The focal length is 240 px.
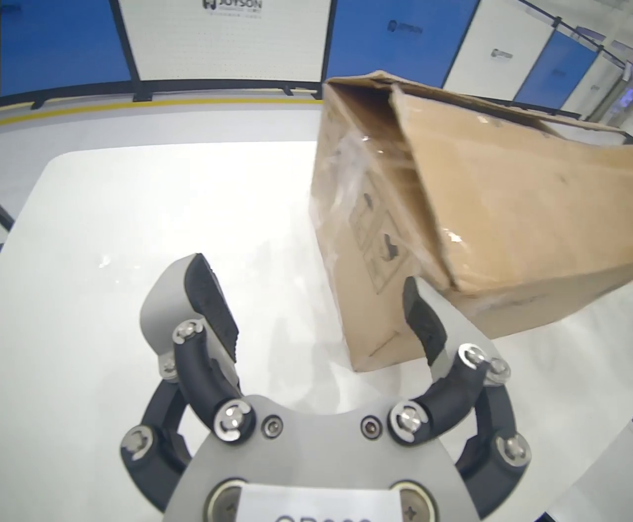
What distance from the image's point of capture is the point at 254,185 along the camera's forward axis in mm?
367

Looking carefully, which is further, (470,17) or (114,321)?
(470,17)

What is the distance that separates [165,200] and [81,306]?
16.4cm

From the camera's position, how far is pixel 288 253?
0.301 meters

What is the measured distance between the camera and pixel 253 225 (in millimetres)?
319

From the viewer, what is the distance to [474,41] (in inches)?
88.44

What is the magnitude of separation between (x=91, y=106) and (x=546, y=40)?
4.732 m

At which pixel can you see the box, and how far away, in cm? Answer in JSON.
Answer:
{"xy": [470, 223], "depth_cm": 11.6}

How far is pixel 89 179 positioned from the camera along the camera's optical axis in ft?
1.055

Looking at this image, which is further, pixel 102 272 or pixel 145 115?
pixel 145 115

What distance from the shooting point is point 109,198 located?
12.10 inches

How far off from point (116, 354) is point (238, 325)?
0.359ft

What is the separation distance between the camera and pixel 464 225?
115 mm

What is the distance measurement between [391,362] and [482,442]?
0.544ft

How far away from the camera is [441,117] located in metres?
0.132

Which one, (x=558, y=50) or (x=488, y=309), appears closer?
(x=488, y=309)

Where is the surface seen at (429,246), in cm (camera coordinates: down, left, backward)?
(-0.7, -5.1, -11.2)

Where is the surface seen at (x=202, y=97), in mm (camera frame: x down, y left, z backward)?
(-1337, 990, -1863)
